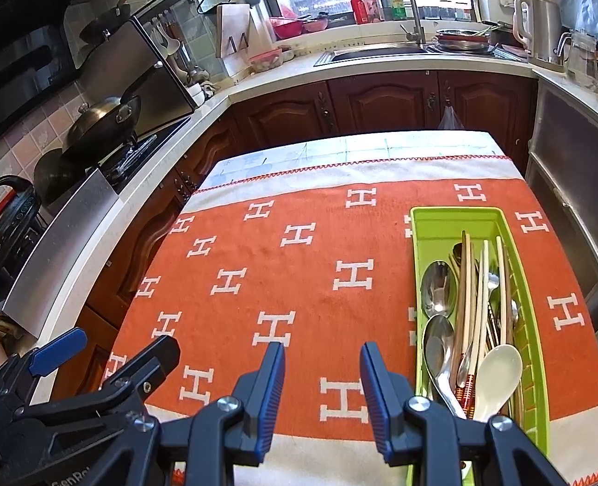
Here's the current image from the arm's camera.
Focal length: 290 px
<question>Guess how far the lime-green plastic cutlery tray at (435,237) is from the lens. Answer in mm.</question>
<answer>It's roughly 327 millimeters from the lens.</answer>
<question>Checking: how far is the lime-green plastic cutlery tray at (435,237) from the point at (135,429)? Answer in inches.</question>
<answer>~13.9 inches</answer>
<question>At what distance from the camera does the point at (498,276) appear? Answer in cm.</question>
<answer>Depth: 24.5 centimeters.</answer>
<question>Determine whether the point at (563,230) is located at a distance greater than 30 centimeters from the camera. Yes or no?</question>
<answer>Yes.</answer>
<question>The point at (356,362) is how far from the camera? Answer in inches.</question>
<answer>10.1 inches from the camera.</answer>
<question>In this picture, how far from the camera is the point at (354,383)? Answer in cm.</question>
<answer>It's about 24.1 centimeters away.</answer>
